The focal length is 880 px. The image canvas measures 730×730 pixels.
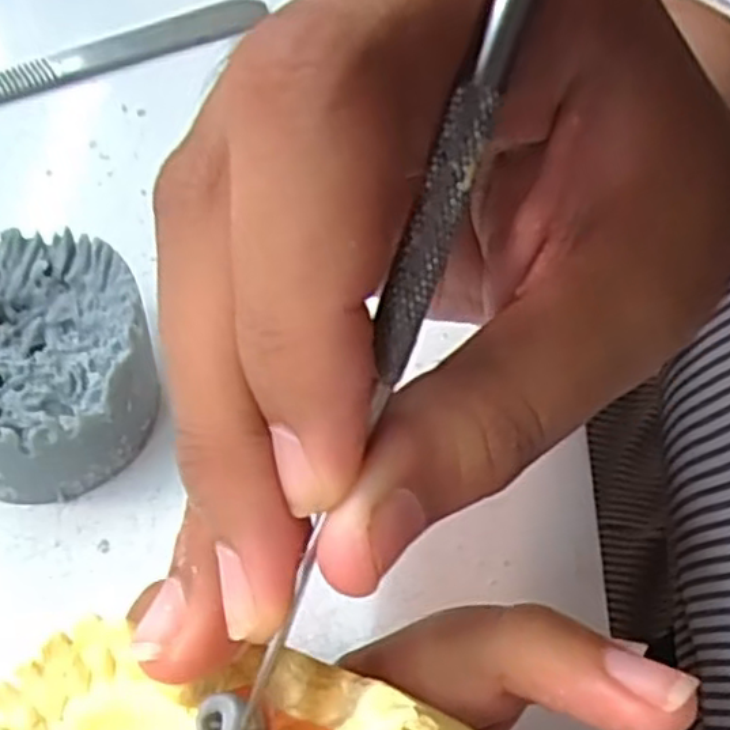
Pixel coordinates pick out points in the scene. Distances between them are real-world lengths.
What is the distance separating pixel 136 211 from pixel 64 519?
0.296 ft

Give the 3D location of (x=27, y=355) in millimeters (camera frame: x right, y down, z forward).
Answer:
(-72, -2, 188)

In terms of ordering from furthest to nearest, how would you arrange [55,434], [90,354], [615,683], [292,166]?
1. [90,354]
2. [55,434]
3. [615,683]
4. [292,166]

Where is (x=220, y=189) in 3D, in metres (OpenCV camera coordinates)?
(-0.015, -0.018, 0.097)

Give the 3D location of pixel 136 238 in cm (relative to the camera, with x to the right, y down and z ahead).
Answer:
(-5.7, -3.1, 22.6)

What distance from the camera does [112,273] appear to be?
0.602ft

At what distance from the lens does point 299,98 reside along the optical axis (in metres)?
0.08

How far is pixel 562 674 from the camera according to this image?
0.11m

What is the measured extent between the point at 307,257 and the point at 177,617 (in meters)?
0.05

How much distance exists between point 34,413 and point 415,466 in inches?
4.39

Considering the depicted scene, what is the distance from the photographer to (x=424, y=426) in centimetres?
9.9

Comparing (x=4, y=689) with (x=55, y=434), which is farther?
(x=55, y=434)

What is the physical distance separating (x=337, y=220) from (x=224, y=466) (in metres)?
0.03

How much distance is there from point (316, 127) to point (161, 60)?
0.21 metres

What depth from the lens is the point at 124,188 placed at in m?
0.24

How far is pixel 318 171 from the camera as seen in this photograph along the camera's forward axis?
8.3 centimetres

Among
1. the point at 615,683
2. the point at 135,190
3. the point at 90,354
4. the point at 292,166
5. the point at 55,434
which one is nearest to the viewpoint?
the point at 292,166

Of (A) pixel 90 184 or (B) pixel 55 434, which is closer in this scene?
(B) pixel 55 434

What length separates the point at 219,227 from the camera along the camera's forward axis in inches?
3.81

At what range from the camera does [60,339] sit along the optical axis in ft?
0.62

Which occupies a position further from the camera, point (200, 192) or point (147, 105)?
point (147, 105)

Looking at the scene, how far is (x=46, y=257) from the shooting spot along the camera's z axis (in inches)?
7.47

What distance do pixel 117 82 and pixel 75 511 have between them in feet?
0.45
